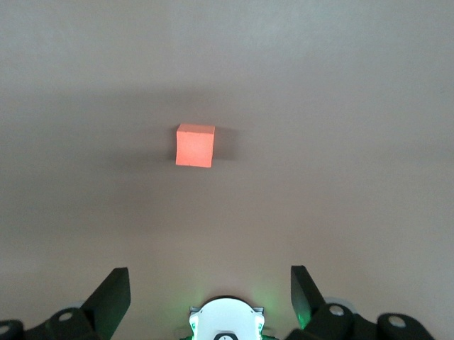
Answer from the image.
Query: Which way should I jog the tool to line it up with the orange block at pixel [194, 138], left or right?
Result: I'd say left.
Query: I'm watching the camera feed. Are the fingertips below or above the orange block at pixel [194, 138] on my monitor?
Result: In the image, the fingertips are below the orange block at pixel [194, 138].
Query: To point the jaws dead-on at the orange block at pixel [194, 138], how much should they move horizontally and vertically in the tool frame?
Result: The gripper should go 0.042 metres to the left and 0.079 metres up.
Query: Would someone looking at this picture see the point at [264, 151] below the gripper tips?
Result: No.
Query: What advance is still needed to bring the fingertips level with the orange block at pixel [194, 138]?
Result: Approximately 0.295 metres.
